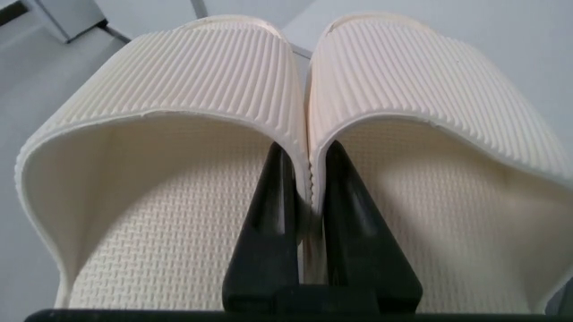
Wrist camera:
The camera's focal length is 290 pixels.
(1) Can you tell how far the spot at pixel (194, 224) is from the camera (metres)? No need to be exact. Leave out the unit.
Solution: 0.12
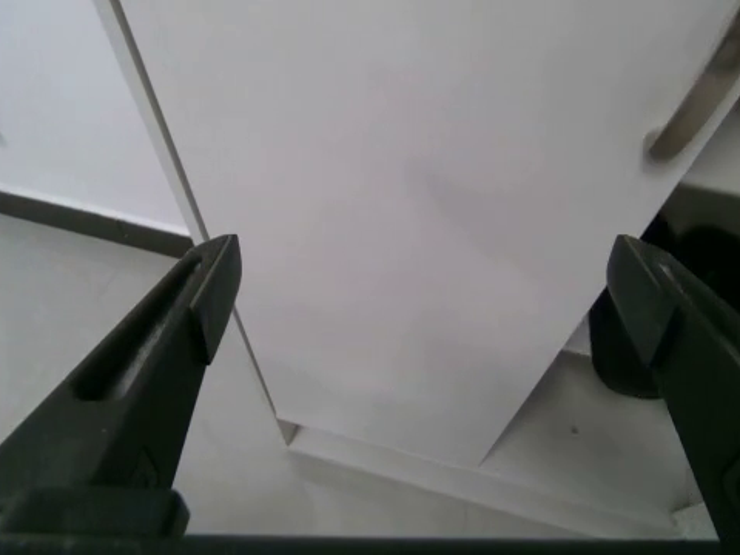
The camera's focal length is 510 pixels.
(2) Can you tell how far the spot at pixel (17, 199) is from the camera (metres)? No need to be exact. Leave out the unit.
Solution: 0.97
